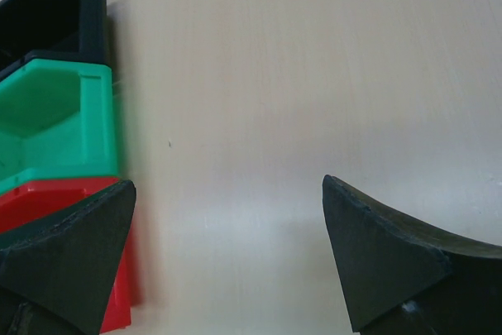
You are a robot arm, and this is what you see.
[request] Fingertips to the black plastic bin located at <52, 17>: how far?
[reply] 14.6 inches.
